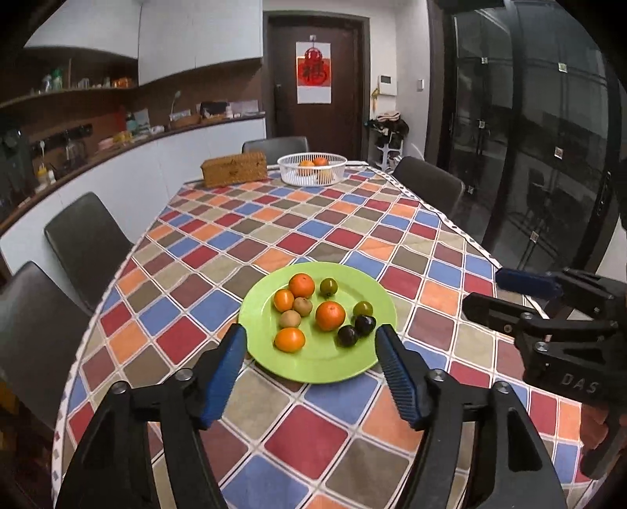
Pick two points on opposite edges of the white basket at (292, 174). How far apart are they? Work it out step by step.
Real size ~ 23.1 cm
Opposite edges: (279, 169), (344, 169)
Size in the image = 344 - 279 = 65 px
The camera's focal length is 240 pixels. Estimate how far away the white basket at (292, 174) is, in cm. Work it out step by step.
Depth = focal length * real size / size in the image = 240 * 23.1 / 65 = 85.3 cm
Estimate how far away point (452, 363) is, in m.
0.269
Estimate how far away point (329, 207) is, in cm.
66.0
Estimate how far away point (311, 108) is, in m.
1.981
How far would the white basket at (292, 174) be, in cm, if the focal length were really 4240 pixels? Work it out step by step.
Depth = focal length * real size / size in the image = 4240 * 23.1 / 65 = 1506.8 cm
